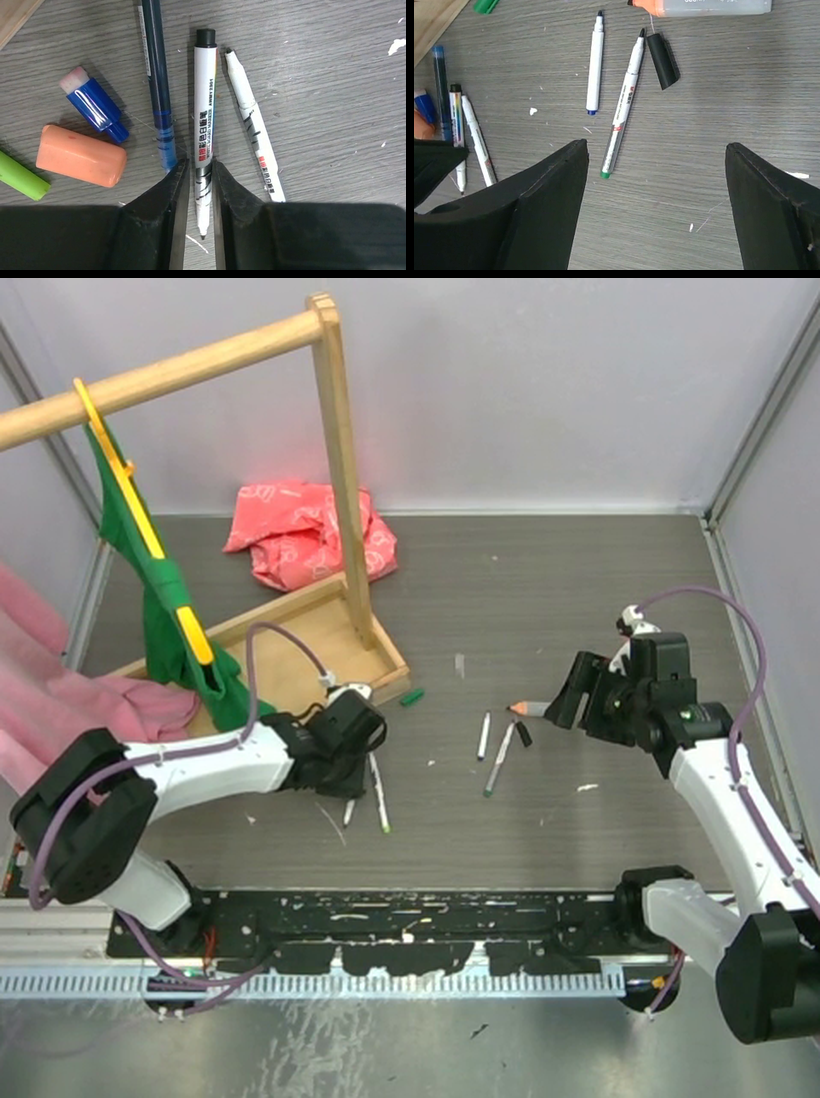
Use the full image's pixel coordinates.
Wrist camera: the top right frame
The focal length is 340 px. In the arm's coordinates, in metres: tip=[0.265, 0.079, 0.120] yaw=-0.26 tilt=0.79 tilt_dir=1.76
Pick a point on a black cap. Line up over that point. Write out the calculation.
Black cap: at (663, 61)
Going straight down, the gripper lands at: (717, 106)
Error right in the image ≈ -0.040 m
Error up in the image ≈ 0.034 m
Image right, in the arm's axes = (cos(yaw), sin(yaw)) = (cos(-0.26), sin(-0.26)) = (0.966, -0.257)
Image up, in the arm's axes = (-sin(yaw), cos(yaw)) = (0.257, 0.966)
Move = error right · image right + error up · image up = -0.040 · (0.966, -0.257) + 0.034 · (0.257, 0.966) = (-0.030, 0.043) m
Target = tip + move = (0.265, 0.079) + (-0.030, 0.043) = (0.235, 0.122) m
Length of the move = √((-0.030)² + 0.043²) = 0.052 m
Lined up before the move (within 0.02 m)? 0.052 ≥ 0.02, so no
